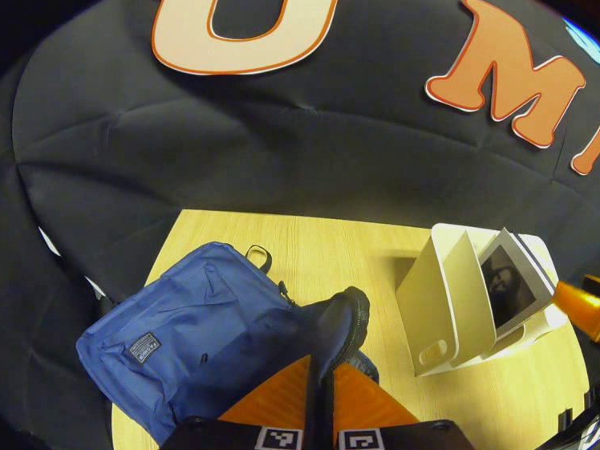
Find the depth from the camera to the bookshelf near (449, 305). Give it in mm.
about 312 mm
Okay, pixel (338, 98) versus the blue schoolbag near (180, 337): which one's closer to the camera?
the blue schoolbag near (180, 337)
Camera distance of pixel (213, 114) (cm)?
about 39 cm
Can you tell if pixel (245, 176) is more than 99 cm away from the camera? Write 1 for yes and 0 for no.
0
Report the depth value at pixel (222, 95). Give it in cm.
about 36 cm
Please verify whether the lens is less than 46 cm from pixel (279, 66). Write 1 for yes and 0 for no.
1
